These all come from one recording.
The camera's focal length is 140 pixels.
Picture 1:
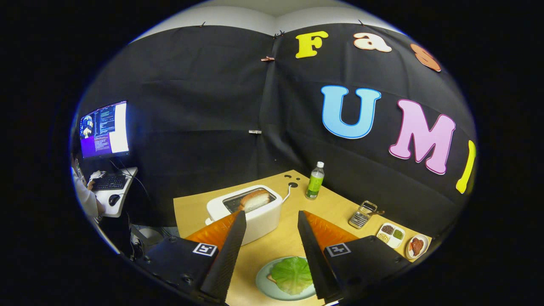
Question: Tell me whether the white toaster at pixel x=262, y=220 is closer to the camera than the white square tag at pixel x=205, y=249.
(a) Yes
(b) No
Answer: (b)

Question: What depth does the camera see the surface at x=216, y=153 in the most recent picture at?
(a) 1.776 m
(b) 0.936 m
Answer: (b)

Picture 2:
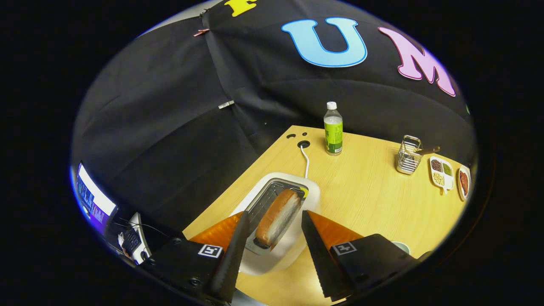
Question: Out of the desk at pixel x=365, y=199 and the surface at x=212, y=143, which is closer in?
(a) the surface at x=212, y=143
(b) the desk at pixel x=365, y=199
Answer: (b)

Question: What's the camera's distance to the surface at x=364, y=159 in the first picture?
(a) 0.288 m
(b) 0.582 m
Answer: (b)

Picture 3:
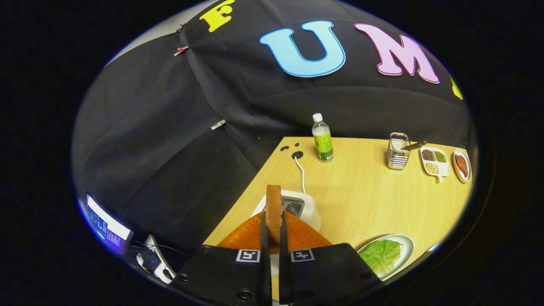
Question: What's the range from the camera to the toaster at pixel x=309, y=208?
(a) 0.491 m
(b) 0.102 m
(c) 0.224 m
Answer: (c)

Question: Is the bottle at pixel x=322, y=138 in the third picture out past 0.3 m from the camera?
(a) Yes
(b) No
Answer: (a)

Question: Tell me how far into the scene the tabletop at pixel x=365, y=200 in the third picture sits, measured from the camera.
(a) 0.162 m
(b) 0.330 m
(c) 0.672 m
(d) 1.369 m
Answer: (b)

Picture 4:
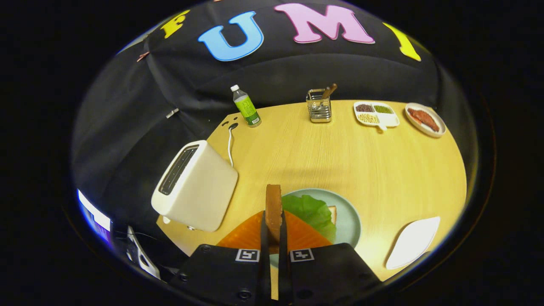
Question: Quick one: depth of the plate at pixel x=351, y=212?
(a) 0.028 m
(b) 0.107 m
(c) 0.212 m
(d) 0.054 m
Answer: (c)

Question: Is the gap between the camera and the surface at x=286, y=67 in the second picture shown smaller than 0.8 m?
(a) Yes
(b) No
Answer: (a)

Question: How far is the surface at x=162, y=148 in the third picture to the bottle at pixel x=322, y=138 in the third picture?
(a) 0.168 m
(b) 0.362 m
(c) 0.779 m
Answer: (c)

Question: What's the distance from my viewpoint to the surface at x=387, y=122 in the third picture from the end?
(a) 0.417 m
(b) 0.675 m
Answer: (a)

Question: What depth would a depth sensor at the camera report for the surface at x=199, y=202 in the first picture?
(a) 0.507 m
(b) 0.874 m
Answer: (a)

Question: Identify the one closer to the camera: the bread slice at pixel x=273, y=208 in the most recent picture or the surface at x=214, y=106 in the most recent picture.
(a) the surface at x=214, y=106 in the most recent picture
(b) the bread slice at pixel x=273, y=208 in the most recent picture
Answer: (b)

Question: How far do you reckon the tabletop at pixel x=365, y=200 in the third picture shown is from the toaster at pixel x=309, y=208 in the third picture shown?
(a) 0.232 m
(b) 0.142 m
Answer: (a)

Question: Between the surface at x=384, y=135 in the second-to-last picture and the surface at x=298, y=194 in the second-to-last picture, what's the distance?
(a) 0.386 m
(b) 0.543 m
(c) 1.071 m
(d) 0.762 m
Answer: (b)

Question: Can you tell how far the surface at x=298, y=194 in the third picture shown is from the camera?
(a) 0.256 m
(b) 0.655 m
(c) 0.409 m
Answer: (a)

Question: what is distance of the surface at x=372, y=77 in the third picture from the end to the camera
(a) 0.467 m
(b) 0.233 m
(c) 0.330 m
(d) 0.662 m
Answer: (c)

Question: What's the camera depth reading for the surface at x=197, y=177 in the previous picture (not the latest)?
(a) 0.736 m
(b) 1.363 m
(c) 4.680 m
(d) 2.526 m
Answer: (a)

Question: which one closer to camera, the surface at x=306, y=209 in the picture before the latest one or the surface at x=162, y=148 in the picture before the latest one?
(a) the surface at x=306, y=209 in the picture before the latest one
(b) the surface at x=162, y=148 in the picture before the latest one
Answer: (a)

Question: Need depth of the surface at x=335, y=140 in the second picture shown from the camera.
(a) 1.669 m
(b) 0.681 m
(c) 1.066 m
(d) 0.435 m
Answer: (d)

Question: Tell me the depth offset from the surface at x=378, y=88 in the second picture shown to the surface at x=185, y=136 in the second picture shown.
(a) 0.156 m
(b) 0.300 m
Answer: (b)

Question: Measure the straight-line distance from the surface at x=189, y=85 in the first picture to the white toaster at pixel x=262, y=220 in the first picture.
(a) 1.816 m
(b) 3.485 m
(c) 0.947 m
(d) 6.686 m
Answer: (c)

